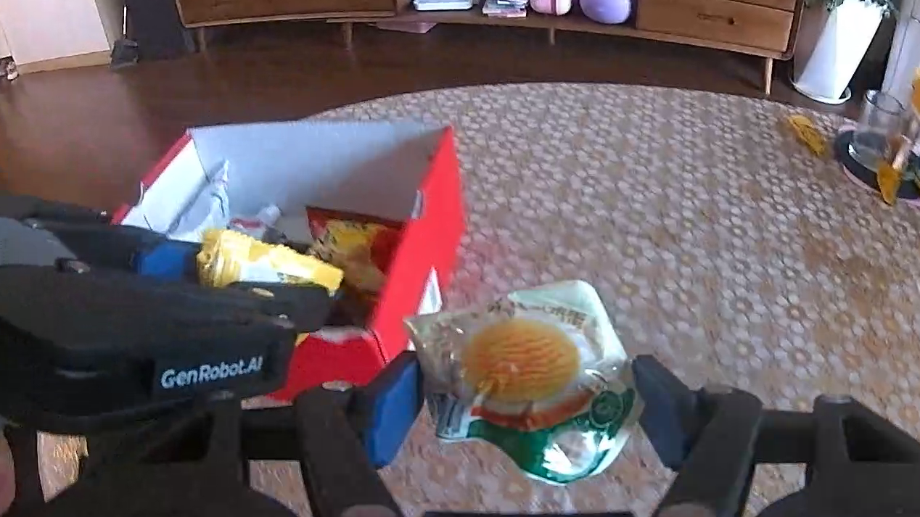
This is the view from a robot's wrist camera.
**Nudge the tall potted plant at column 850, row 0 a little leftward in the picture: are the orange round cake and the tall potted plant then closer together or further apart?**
closer together

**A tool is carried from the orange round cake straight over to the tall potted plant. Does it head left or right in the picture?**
right

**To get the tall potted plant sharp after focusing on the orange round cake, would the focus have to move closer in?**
no

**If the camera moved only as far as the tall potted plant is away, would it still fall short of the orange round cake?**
no

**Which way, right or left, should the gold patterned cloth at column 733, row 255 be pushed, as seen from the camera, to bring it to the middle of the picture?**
left

